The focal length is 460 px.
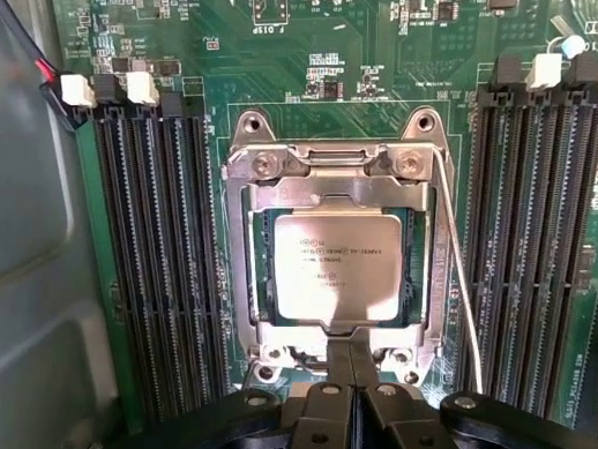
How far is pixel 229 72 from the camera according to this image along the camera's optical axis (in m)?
0.15

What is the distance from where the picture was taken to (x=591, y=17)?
0.13 meters

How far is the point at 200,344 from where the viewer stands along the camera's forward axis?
17.8 centimetres

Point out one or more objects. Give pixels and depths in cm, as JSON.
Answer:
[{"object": "motherboard", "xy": [345, 61], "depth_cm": 14.4}, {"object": "cpu", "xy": [336, 267], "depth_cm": 15.5}]

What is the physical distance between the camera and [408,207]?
0.15m

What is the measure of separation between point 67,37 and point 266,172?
0.08 m

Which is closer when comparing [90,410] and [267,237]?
[267,237]

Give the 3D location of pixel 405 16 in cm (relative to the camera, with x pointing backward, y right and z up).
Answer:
(-13.9, 3.3, 6.3)

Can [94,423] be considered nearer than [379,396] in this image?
No

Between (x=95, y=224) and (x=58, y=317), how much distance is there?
0.04 metres

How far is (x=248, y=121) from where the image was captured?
0.15 metres

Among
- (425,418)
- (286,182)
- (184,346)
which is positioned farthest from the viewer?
(184,346)

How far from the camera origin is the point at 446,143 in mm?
146

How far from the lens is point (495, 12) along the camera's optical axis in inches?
5.32

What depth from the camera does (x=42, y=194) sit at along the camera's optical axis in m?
0.15

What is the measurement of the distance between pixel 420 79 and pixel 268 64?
0.159 ft

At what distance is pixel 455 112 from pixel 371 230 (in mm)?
46

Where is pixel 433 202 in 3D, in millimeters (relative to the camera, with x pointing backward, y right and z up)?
(-150, 45, 7)
